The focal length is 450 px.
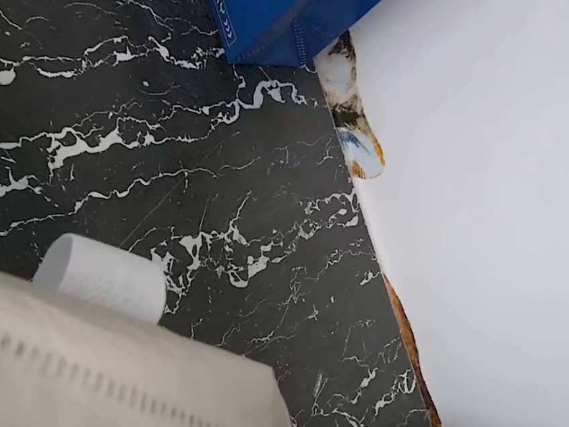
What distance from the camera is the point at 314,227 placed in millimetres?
486

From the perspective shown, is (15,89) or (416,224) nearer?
(15,89)

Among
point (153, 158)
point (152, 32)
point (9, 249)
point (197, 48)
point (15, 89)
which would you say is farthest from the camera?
point (197, 48)

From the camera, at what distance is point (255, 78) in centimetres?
48.3

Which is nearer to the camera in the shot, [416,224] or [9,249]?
[9,249]

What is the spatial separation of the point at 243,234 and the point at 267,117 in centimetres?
12.4

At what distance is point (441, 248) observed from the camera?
0.523 m

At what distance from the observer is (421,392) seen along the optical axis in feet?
1.818

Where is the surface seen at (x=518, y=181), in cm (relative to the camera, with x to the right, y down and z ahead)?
(23.0, -2.7, 45.7)

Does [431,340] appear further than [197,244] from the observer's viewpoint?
Yes

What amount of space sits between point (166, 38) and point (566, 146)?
36.8 centimetres

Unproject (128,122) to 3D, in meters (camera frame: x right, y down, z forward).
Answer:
(-0.125, -0.065, 0.377)

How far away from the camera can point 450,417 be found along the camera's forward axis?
55.7cm

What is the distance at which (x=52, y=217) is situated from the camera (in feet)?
1.046

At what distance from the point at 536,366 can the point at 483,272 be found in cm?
11.1

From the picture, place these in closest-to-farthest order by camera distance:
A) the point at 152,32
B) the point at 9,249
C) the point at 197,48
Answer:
the point at 9,249, the point at 152,32, the point at 197,48

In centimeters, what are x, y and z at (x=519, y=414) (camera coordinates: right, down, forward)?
(27.3, 21.7, 49.7)

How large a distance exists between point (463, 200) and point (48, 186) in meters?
0.398

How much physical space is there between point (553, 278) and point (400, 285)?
17.1 centimetres

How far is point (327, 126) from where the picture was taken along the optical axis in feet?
1.770

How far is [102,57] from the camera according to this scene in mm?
377

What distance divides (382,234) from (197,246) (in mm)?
268

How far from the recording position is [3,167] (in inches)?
12.15
